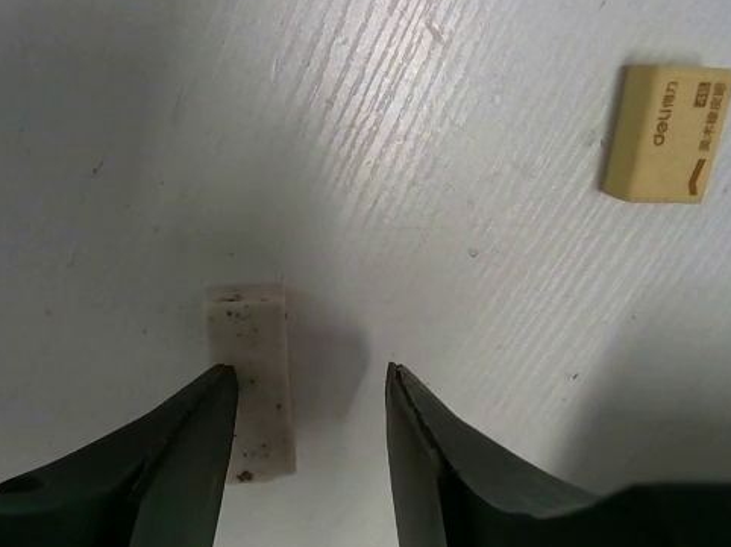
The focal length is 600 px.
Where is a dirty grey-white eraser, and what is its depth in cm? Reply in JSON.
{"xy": [258, 370], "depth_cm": 15.2}
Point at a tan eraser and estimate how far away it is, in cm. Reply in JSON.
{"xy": [669, 134], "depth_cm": 14.1}
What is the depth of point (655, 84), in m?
0.137
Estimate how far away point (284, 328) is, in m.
0.151
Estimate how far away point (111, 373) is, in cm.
15.7
